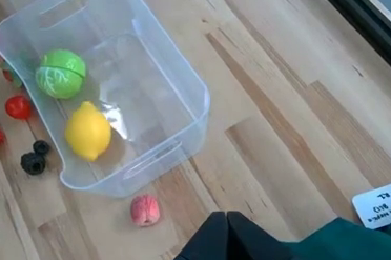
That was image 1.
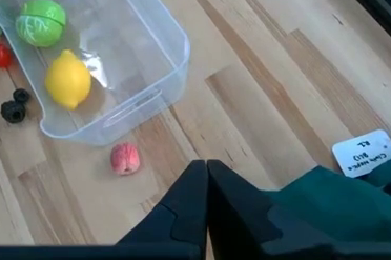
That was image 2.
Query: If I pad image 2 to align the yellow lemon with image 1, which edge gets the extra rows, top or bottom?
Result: top
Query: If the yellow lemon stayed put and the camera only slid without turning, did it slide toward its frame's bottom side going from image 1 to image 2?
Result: yes
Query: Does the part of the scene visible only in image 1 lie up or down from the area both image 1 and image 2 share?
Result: up
